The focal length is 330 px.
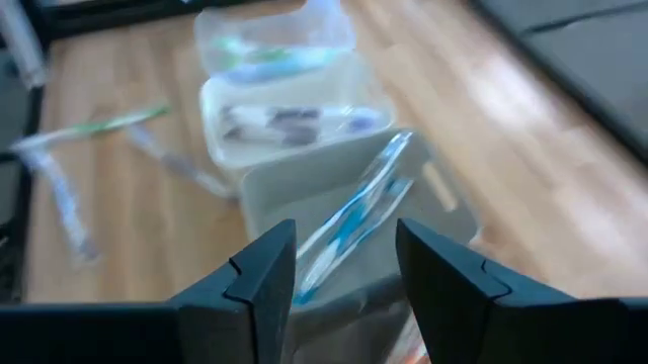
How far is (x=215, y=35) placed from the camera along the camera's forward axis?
46.1 cm

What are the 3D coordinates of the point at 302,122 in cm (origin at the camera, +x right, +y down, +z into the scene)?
(-2.4, -6.6, 38.6)

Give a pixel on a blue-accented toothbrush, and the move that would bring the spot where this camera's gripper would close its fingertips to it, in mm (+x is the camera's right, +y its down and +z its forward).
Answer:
(353,218), offset (20, 21, 219)

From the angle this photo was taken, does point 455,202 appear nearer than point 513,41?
Yes

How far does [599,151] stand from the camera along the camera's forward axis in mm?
435

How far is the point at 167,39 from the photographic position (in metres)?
0.549

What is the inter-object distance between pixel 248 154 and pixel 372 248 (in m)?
0.188

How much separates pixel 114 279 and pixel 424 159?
34.4 centimetres

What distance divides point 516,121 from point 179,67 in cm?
50.8

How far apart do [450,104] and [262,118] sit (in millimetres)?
273

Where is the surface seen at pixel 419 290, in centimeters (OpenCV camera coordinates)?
(2.7, 3.1, 9.1)

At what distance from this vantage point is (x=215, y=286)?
0.063 meters

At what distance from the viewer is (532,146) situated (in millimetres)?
438

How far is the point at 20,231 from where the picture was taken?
0.361 metres

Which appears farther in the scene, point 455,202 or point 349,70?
point 349,70

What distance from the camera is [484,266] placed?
0.240 ft

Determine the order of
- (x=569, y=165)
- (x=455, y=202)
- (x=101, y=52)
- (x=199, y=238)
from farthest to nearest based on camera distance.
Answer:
(x=101, y=52), (x=569, y=165), (x=199, y=238), (x=455, y=202)

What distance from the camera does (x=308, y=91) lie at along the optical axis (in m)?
0.438
